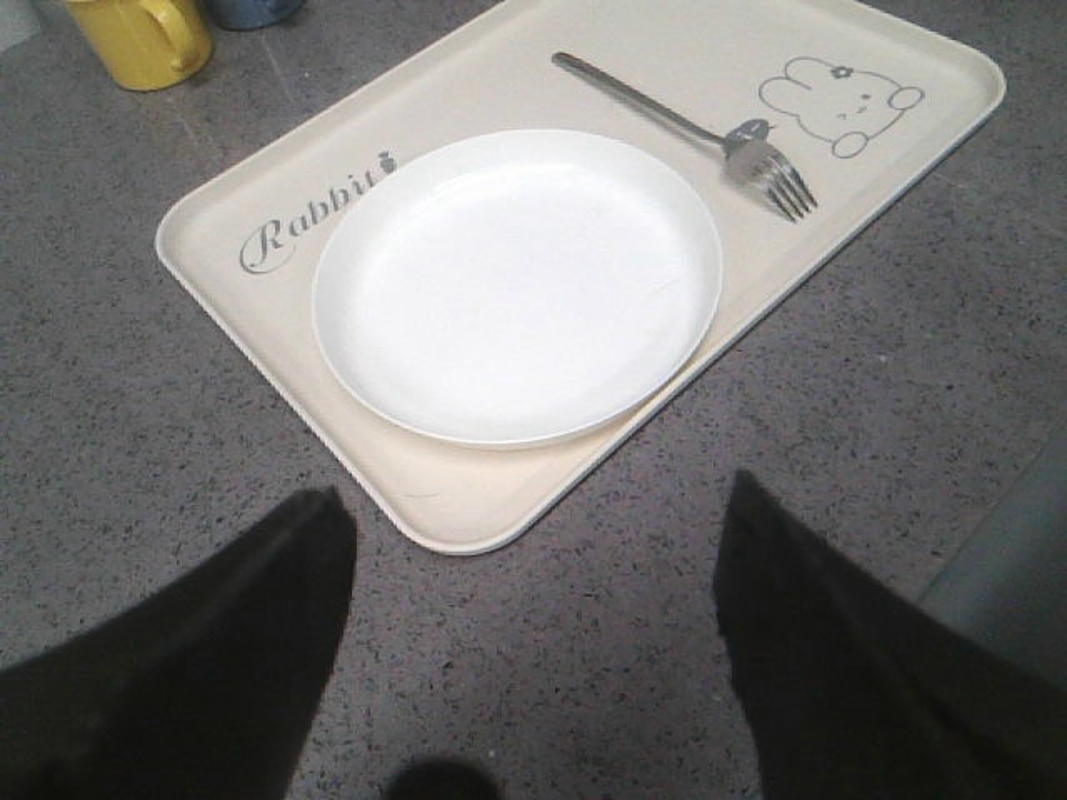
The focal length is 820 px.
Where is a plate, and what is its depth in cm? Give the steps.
Position in the image: (520, 284)
Opposite edges: (314, 289), (719, 289)
Size in the image = 719 - 314 = 405 px
Real size ≈ 18.1 cm
Distance = focal length · real size / size in the image = 820 · 18.1 / 405 = 36.6 cm
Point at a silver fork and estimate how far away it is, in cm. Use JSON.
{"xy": [757, 165], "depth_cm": 39.1}
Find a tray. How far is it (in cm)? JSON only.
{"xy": [861, 92], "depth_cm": 43.2}
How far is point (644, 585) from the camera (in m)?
0.30
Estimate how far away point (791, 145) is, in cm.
41.7
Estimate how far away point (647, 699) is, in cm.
27.5
